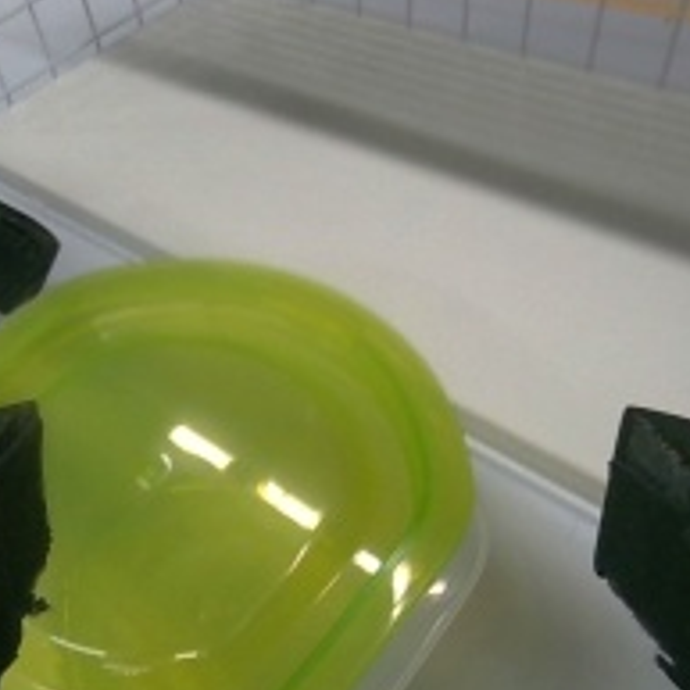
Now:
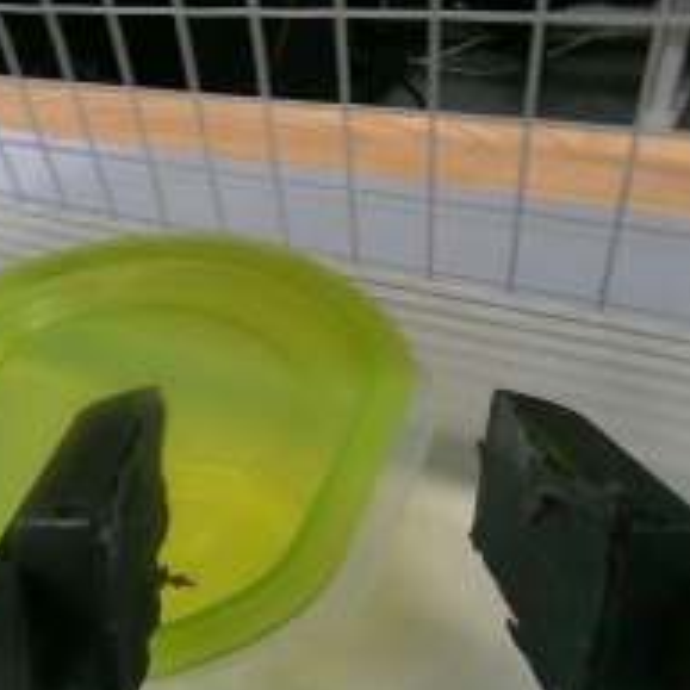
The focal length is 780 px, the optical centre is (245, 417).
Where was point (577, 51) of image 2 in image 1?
out of view
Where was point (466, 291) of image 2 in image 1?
out of view
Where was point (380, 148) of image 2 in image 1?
out of view
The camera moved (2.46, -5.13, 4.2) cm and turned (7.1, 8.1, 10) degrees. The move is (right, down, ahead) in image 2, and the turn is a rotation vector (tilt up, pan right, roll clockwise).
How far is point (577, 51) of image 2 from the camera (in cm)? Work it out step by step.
Match in image 1: out of view, so can't triangulate
Depth by eye ≈ 165.5 cm
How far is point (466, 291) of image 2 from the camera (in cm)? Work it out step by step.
Match in image 1: out of view, so can't triangulate
Depth by eye ≈ 24.0 cm
